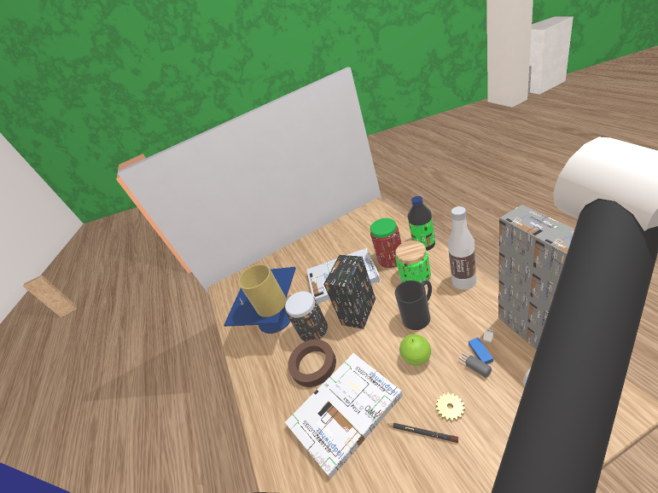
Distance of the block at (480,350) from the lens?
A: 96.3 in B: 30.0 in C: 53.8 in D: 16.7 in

B: 30.0 in

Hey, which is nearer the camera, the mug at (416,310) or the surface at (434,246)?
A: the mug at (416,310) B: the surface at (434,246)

A: the mug at (416,310)

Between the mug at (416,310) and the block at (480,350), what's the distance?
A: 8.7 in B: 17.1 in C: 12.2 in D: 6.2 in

D: 6.2 in

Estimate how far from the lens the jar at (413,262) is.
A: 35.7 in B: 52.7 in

A: 35.7 in

